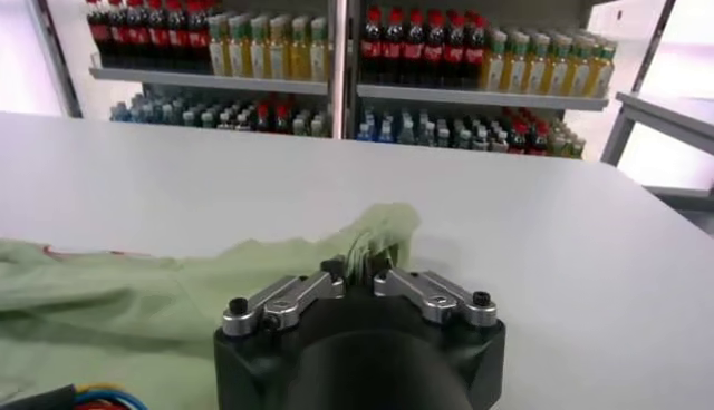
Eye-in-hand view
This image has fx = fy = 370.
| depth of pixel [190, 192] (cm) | 38.9 |
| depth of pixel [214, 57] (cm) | 127.0 |
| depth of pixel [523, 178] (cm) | 47.4 |
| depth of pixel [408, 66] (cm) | 126.2 |
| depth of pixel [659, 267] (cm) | 32.4 |
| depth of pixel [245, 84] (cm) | 127.9 |
